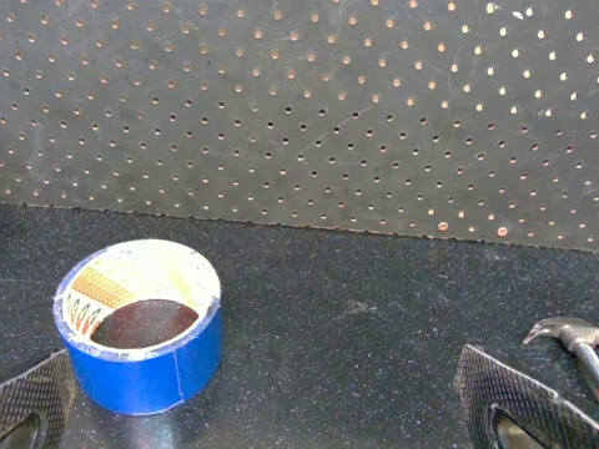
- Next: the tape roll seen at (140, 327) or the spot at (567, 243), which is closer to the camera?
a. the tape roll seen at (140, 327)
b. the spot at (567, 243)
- a.
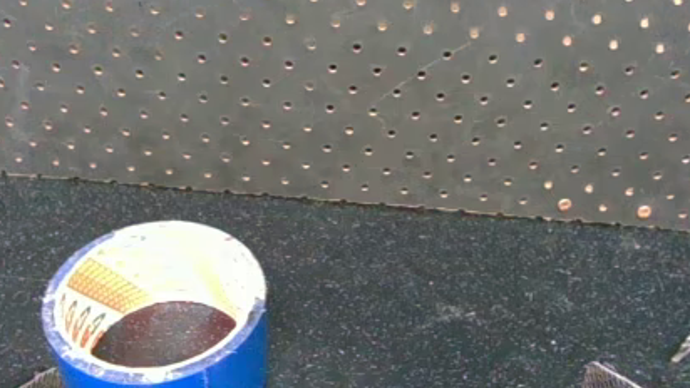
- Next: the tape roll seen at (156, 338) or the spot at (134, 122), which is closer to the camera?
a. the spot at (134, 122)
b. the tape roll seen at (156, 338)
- b.
